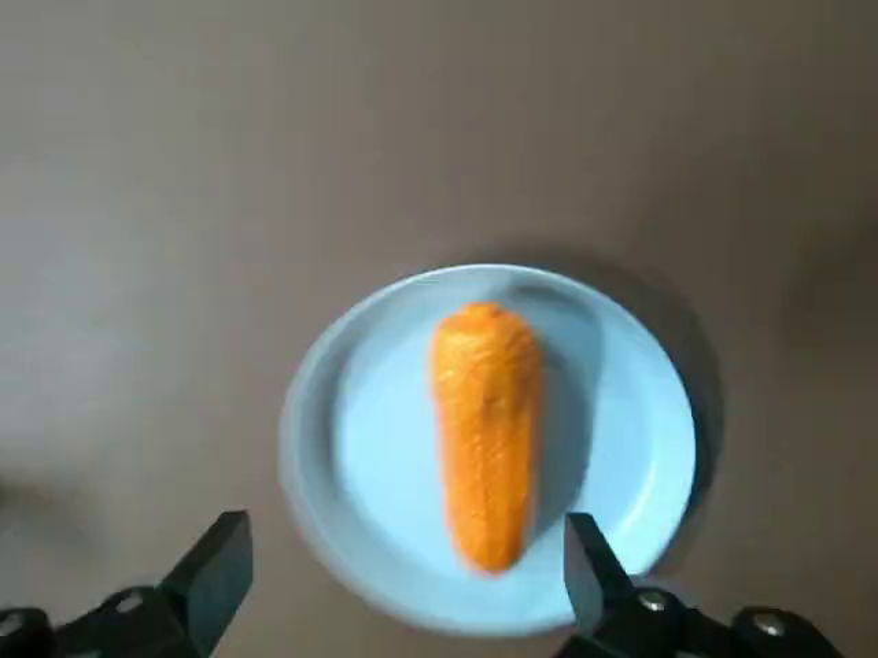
**Question:** Tell me if the orange corn is wider than 3.1 inches. Yes or no?
**Answer:** No.

**Question:** What's the z-distance of the blue plate from the camera? Roughly is fine.
**Answer:** 11 inches.

**Question:** Please compute the straight-line distance between the orange corn at column 486, row 350 and the blue plate at column 361, row 479. Roughly is fine.
**Answer:** 5 inches.

